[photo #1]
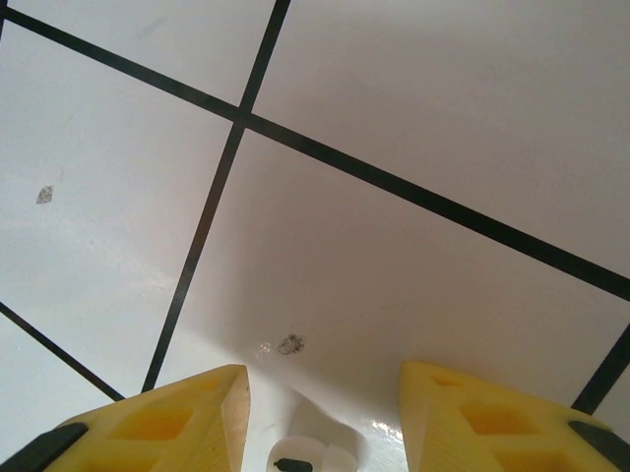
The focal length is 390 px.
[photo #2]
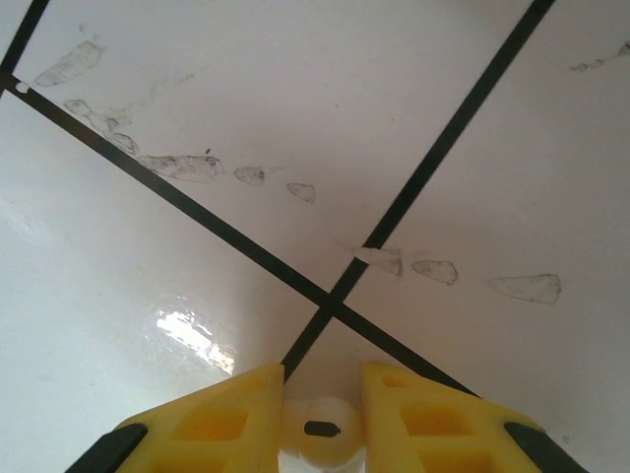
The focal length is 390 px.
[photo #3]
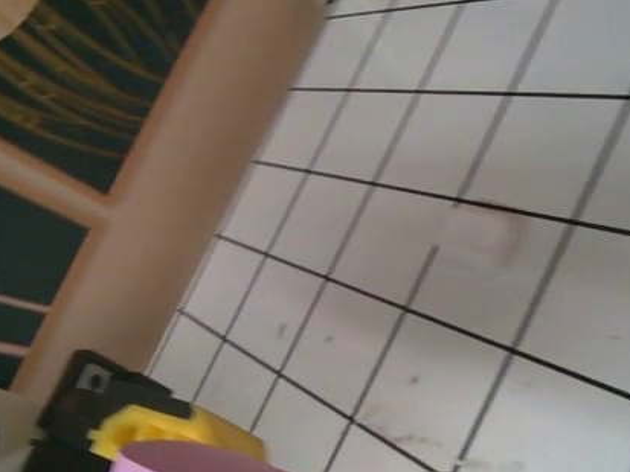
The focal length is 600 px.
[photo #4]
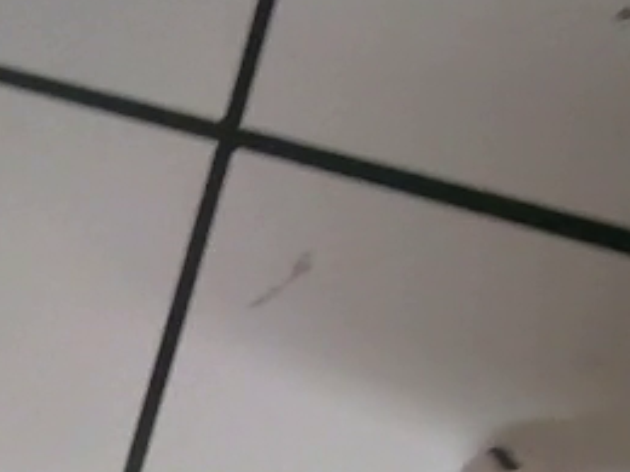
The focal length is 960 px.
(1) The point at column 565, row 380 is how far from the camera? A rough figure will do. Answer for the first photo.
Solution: roughly 8 centimeters
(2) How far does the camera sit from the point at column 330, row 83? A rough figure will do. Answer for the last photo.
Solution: roughly 16 centimeters
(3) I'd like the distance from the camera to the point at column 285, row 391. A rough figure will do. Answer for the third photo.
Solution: roughly 54 centimeters
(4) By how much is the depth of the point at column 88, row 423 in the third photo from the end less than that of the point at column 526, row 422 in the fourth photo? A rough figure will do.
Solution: 4 centimeters
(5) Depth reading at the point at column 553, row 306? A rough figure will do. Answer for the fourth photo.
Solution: roughly 14 centimeters
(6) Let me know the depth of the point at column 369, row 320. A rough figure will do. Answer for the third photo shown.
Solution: roughly 51 centimeters
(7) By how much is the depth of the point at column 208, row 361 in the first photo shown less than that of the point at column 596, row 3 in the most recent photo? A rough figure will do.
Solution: 3 centimeters
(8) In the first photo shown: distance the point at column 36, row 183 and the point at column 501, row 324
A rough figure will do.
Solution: roughly 15 centimeters
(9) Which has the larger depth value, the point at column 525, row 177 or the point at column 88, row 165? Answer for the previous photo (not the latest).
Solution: the point at column 88, row 165
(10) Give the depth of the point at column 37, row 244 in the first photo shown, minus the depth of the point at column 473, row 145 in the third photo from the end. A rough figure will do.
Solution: 5 centimeters
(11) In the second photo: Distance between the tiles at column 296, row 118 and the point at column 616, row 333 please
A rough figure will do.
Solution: roughly 9 centimeters
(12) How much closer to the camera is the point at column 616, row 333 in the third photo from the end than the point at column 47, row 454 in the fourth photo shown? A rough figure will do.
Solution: 9 centimeters
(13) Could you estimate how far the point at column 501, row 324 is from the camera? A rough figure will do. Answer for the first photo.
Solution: roughly 8 centimeters
